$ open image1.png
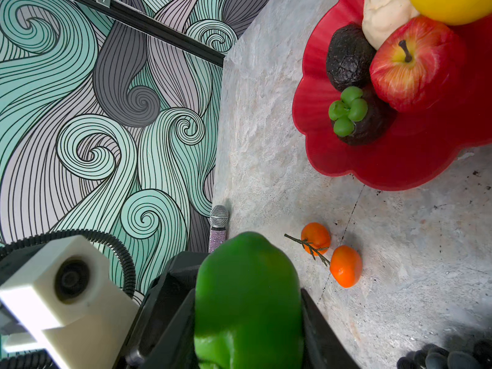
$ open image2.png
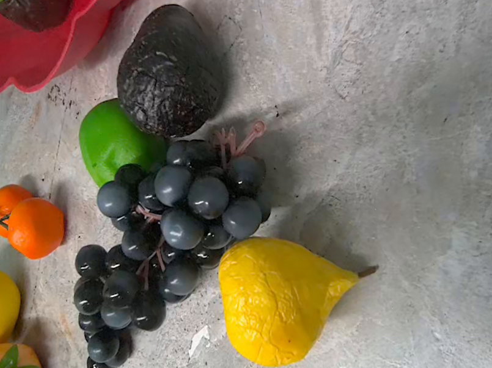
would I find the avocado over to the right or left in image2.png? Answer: left
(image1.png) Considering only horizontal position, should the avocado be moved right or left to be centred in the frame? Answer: left
